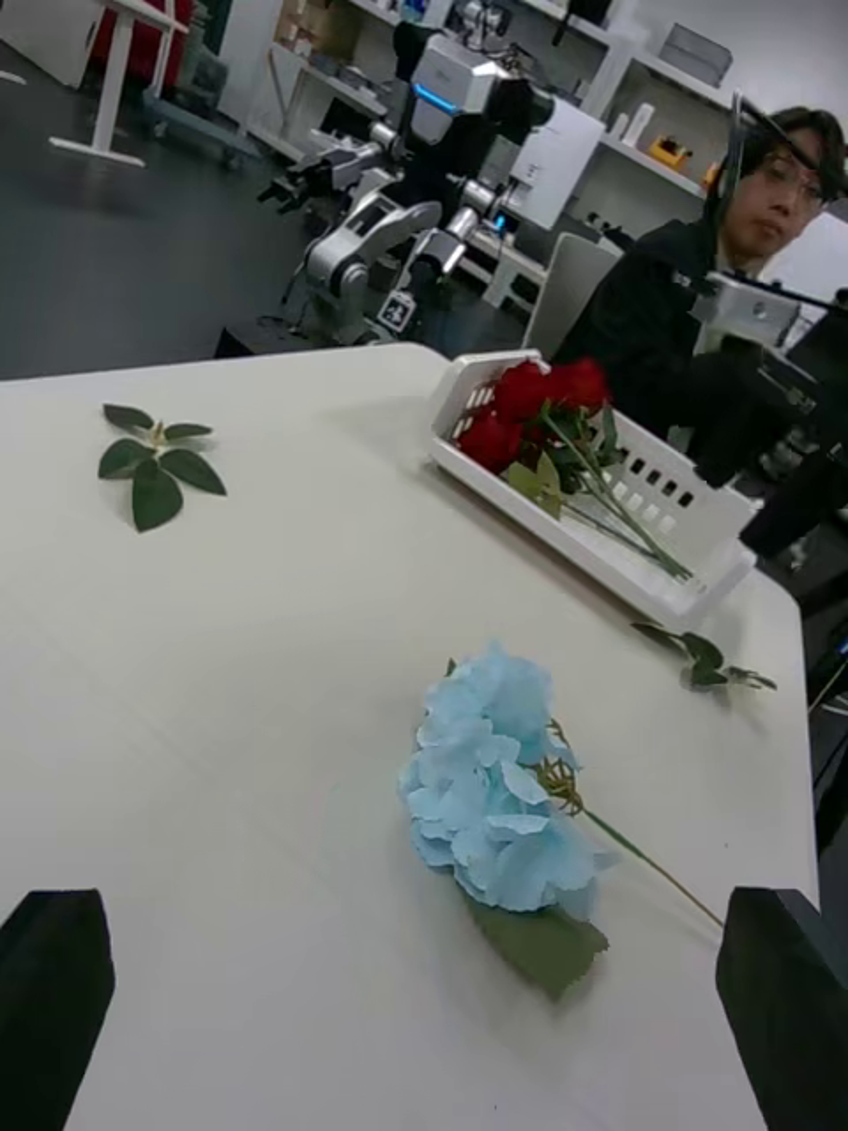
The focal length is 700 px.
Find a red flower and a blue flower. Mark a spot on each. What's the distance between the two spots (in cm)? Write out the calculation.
Red flower: pixel (490, 442), depth: about 78.4 cm
Blue flower: pixel (467, 790), depth: about 37.6 cm
Difference across the image: about 26.7 cm
Depth difference = 78.4 - 37.6 = 40.8 cm
Straight-line distance = sqrt(difference across the image^2 + depth difference^2) = sqrt(26.7^2 + 40.8^2) = 48.8 cm
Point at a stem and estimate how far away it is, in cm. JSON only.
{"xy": [596, 822], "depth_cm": 45.8}
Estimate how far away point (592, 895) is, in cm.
35.5
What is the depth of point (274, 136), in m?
6.030
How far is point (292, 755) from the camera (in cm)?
39.1
